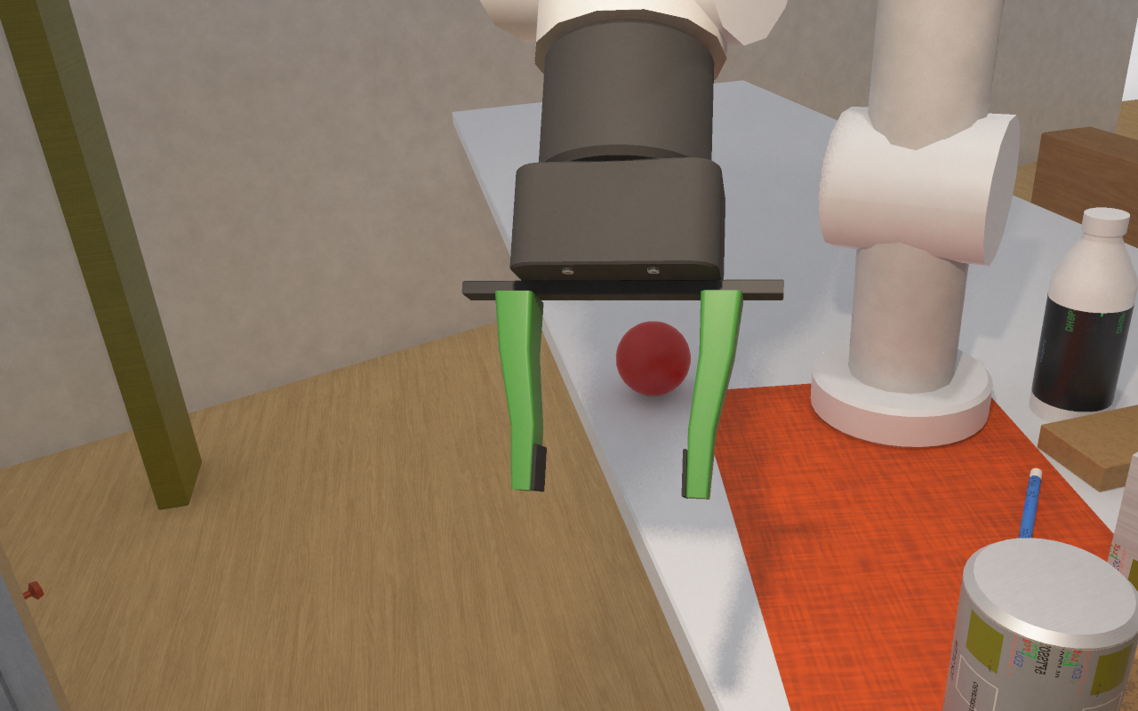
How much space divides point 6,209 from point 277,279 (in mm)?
729

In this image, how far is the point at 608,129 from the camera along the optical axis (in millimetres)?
356

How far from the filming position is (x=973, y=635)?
1.382 ft

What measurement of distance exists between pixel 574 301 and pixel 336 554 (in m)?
1.344

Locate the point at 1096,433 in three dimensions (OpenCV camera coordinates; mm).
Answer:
(394, 58, 687)

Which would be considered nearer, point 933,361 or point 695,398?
point 695,398

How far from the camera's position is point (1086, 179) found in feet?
6.474

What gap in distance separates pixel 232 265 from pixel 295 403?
1.494 ft

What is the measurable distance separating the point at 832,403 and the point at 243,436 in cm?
225.9

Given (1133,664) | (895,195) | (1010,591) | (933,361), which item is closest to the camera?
(1010,591)

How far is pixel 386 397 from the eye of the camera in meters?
2.831

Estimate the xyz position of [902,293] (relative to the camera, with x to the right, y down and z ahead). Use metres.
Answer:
(0.253, -0.047, 0.697)

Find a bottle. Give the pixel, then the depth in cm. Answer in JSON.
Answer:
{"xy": [1085, 322], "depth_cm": 69.6}

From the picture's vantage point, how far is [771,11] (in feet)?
1.353

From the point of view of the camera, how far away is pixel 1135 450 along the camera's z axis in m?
0.664

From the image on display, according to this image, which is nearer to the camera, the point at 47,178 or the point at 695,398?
the point at 695,398

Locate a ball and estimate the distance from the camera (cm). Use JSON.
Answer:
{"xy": [653, 358], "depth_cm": 78.9}

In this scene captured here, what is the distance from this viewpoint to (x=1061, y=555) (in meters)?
0.435

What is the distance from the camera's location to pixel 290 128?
105.94 inches
